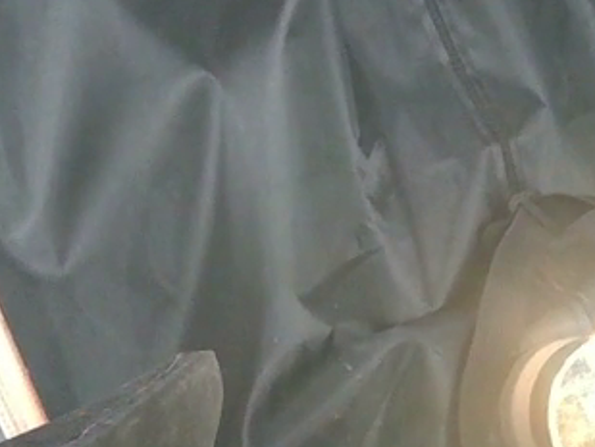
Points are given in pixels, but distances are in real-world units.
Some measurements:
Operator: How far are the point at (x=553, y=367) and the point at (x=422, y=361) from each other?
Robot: 5.1 centimetres
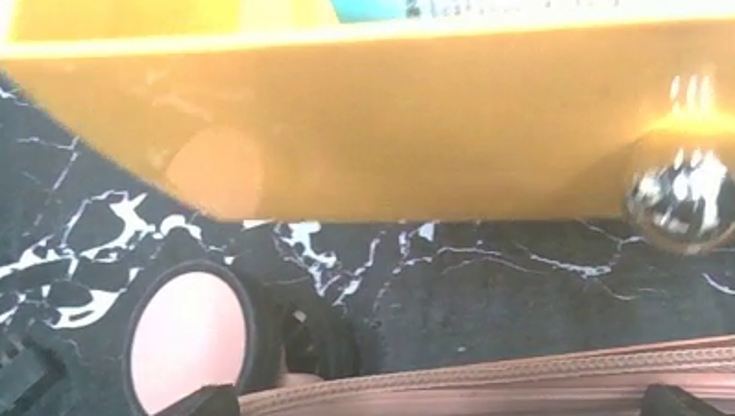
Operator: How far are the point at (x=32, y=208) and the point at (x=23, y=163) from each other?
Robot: 2.0 centimetres
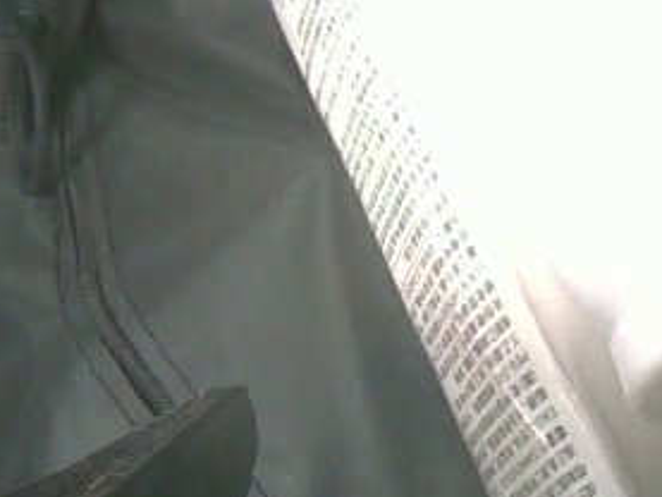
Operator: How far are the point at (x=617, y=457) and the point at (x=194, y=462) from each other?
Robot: 5.1 centimetres
